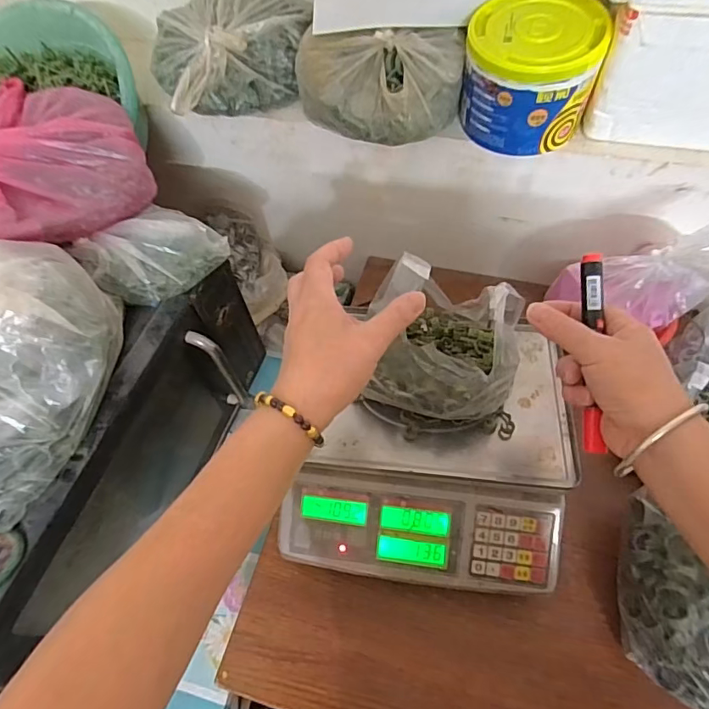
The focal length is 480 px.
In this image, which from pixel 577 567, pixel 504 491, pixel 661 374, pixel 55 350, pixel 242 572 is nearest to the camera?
pixel 661 374

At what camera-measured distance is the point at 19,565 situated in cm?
38.6

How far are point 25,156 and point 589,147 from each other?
60.3cm

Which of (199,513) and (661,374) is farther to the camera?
(661,374)

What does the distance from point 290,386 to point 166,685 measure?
170mm

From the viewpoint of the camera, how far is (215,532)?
0.262 m

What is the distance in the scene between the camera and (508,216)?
64.7 centimetres

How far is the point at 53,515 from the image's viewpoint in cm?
40.6

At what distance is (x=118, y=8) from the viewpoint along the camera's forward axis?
0.702 m

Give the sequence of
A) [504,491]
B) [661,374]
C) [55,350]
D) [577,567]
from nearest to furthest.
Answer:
[661,374] → [55,350] → [504,491] → [577,567]

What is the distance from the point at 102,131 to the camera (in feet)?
1.704

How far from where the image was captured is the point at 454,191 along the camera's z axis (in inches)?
25.36

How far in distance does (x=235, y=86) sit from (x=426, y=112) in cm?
23.8

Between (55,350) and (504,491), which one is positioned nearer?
(55,350)

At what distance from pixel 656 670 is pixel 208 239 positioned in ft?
1.998

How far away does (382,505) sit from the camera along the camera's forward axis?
19.04 inches

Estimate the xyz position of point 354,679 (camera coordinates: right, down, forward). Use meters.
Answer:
(0.000, 0.327, 0.485)

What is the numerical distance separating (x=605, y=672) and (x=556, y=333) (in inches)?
14.49

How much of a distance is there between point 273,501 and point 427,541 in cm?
24.7

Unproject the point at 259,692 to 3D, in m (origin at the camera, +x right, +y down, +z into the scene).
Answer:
(-0.095, 0.341, 0.487)

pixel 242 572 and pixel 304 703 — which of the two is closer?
pixel 304 703

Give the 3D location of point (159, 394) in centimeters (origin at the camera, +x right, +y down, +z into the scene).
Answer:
(-20.9, 4.3, 51.7)

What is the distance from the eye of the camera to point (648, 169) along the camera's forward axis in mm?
542
